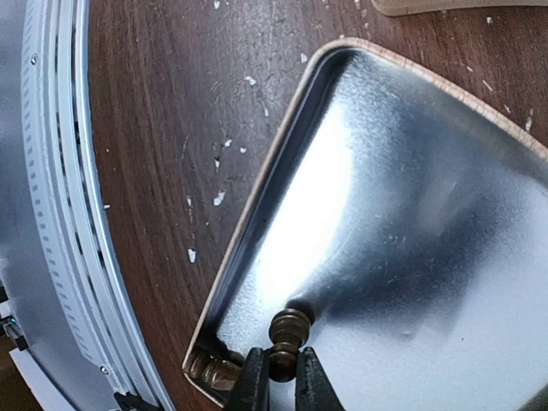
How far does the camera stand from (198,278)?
0.425 feet

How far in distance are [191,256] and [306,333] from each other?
0.203 feet

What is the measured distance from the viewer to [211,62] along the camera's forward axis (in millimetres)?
104

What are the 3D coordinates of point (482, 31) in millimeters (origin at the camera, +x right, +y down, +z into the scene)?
(64, -54, 64)

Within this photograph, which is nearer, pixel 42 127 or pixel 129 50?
pixel 129 50

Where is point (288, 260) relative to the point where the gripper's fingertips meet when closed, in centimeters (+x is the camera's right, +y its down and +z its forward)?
(0.2, -3.3, 1.4)

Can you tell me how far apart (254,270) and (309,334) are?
0.035 meters

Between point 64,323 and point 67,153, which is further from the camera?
point 64,323

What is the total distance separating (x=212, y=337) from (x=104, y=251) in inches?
3.54

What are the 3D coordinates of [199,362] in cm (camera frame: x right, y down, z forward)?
(-3.8, 7.8, 12.4)

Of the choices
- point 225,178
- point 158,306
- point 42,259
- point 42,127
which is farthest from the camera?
point 42,259

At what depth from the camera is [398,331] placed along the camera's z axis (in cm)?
9.3

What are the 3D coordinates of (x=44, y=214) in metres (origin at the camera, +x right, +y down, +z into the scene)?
(-0.200, 0.010, 0.193)

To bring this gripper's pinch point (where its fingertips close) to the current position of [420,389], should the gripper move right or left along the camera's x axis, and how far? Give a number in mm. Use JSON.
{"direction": "right", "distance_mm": 57}

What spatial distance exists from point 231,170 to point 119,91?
83 millimetres

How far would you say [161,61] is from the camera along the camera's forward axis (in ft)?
0.376

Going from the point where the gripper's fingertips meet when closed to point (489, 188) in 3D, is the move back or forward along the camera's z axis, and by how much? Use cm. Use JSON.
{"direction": "back", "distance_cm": 2.0}

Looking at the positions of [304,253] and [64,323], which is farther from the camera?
[64,323]

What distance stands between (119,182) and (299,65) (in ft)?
0.365

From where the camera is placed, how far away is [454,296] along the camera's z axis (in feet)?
0.271

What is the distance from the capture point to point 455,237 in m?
0.080

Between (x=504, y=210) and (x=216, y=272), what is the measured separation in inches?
4.50

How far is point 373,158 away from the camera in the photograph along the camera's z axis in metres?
0.086

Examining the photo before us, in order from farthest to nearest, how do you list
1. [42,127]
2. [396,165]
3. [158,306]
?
[42,127], [158,306], [396,165]

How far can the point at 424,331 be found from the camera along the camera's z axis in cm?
8.9

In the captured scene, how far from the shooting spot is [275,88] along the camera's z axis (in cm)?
9.6

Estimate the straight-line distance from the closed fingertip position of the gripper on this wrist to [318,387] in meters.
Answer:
0.029
